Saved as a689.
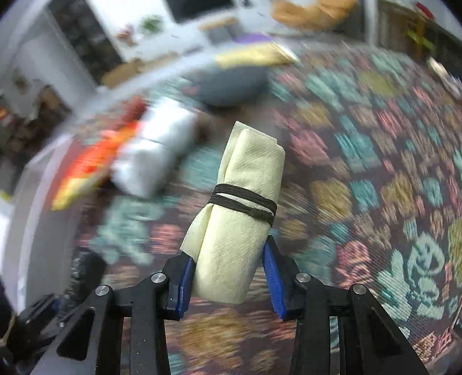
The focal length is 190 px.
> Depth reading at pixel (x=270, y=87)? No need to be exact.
Maybe 323 millimetres.
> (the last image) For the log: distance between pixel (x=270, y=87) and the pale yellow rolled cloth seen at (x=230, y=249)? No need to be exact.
Somewhere around 325 millimetres.
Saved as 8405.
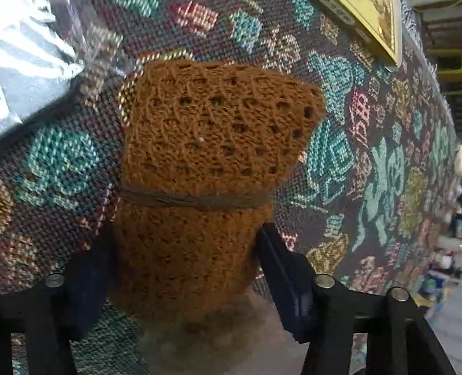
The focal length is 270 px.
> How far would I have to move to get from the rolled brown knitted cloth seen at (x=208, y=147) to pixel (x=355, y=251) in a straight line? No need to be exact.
162 millimetres
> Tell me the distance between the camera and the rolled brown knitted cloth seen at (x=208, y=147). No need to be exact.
About 85 millimetres.
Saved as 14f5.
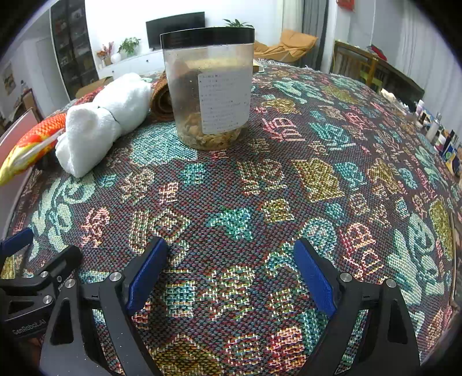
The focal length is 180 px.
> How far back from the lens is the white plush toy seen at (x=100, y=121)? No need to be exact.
139 millimetres from the camera.
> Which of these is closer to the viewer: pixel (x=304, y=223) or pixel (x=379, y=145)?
Pixel (x=304, y=223) is in front.
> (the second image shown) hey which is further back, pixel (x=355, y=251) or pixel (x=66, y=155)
Pixel (x=355, y=251) is the farther one.
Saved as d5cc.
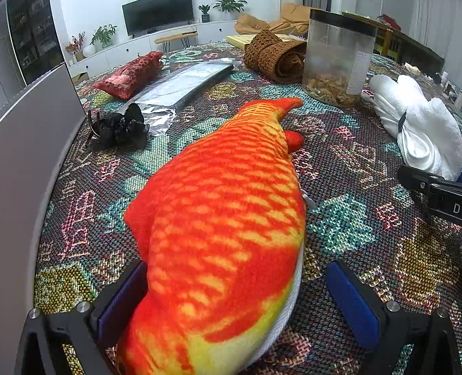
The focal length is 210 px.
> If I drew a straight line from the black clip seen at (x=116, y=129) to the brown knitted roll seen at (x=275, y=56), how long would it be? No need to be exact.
My estimate is 201 millimetres.
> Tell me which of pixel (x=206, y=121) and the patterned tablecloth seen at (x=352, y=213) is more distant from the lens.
Pixel (x=206, y=121) sits farther back.
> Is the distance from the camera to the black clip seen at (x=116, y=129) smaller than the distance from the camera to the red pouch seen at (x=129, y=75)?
yep
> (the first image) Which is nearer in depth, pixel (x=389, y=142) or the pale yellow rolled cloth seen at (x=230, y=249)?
The pale yellow rolled cloth seen at (x=230, y=249) sits closer.
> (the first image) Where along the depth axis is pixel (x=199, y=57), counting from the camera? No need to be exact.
It's roughly 1912 millimetres from the lens.
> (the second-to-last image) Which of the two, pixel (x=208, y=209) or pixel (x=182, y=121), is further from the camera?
Pixel (x=182, y=121) is the more distant one.
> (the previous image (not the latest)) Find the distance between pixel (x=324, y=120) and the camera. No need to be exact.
That's 208 millimetres.
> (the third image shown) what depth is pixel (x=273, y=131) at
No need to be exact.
Close to 186 millimetres.
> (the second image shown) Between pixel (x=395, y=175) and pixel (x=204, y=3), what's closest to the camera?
I'd say pixel (x=204, y=3).
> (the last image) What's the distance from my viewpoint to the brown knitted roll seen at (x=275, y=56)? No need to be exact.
Approximately 219 millimetres.
